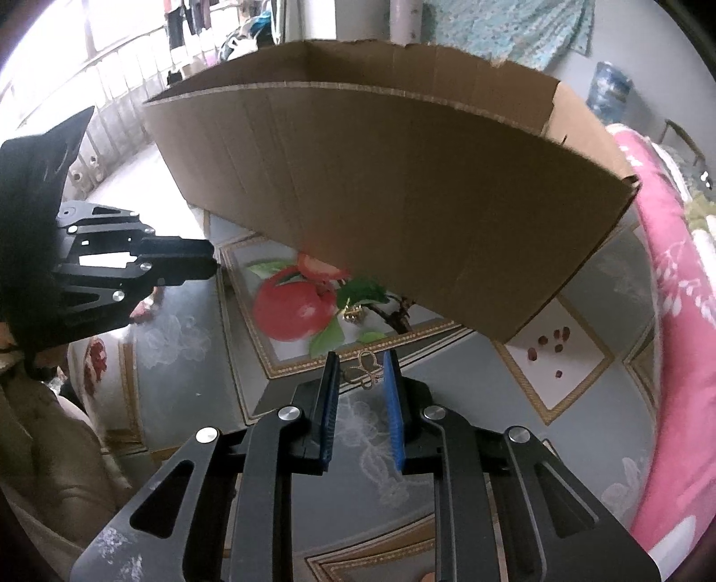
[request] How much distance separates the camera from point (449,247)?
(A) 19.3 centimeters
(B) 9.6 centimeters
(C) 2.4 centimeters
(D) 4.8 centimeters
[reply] B
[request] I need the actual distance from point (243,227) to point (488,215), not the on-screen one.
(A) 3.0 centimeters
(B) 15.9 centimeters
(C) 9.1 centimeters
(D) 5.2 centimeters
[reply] B
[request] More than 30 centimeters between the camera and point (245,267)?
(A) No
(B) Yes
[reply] A
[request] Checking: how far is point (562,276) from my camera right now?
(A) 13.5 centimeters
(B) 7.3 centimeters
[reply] B
